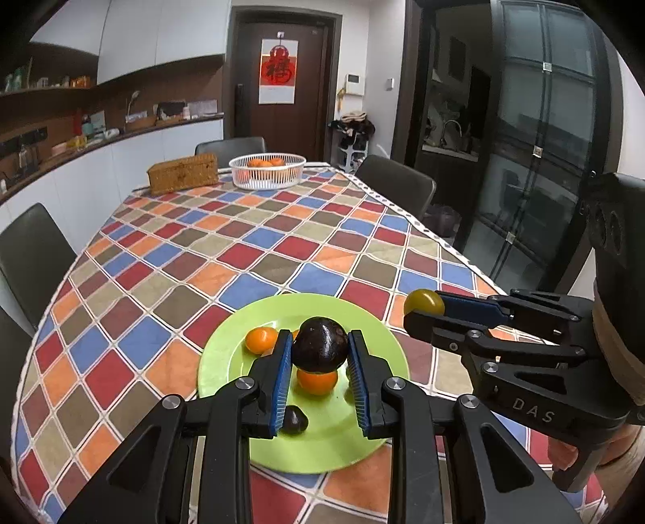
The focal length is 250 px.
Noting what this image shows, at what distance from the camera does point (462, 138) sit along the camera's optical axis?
2.341 metres

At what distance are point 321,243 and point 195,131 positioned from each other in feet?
5.312

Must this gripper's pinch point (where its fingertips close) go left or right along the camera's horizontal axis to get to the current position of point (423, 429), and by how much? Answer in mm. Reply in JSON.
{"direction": "right", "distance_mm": 30}

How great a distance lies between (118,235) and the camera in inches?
18.63

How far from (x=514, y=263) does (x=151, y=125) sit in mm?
2566

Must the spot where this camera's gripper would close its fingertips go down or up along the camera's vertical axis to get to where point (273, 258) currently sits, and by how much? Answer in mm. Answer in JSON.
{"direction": "up", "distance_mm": 62}

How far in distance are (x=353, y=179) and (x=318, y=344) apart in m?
0.833

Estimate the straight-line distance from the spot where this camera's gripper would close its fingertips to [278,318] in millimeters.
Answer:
177

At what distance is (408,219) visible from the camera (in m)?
0.605

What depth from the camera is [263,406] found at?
0.071 m

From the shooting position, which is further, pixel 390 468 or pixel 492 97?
pixel 492 97

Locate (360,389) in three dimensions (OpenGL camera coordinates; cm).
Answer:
(1.5, -4.1, -8.0)

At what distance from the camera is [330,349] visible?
106 mm

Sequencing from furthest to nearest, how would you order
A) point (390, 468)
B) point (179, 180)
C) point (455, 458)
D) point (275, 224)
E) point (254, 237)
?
point (179, 180), point (275, 224), point (254, 237), point (390, 468), point (455, 458)

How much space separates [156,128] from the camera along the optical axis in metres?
1.260

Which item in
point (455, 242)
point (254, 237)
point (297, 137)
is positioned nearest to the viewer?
point (254, 237)

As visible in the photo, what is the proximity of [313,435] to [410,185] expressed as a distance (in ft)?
2.192

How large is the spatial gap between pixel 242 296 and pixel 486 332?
0.308 metres

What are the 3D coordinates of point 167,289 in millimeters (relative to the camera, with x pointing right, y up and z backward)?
(-241, -25, -340)

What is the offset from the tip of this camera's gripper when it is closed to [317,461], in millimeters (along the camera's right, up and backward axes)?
(-2, -121, -32)

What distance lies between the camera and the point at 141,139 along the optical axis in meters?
1.245

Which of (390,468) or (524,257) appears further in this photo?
(524,257)

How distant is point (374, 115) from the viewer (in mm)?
1812

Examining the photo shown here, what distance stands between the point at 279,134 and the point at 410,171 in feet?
6.008

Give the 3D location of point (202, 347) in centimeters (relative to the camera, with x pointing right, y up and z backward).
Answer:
(-14.0, -8.8, -26.5)

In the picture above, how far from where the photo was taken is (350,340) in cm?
11.2

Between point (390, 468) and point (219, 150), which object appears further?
point (219, 150)
